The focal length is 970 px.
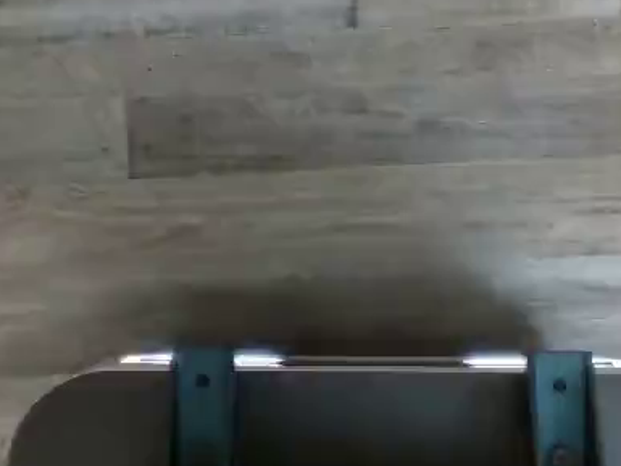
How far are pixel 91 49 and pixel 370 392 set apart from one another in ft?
1.71

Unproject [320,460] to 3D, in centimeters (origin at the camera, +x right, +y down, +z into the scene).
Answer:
(0.6, 15.2, 65.4)

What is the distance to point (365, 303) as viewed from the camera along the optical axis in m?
0.98

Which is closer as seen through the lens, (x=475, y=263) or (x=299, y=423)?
(x=299, y=423)

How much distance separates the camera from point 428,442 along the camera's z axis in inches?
25.67

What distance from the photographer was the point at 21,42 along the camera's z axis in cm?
99.3

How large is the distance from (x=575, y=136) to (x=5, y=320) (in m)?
0.60

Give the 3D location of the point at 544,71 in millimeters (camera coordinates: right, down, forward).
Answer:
(235, -162, 979)

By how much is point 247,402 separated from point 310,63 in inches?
17.21

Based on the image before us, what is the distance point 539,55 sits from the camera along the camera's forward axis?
38.56 inches

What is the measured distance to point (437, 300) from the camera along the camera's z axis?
981 mm

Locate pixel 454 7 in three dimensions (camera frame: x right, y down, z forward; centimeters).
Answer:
(14.5, -22.8, 98.1)

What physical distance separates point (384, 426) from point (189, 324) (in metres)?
0.38

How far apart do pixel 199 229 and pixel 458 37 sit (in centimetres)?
32.7

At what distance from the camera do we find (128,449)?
657mm

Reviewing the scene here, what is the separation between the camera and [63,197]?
991 mm

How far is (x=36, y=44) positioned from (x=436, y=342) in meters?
0.51

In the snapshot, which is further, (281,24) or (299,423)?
(281,24)

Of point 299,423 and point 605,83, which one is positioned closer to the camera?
point 299,423

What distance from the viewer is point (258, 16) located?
986 millimetres

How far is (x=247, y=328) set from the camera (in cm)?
98.6
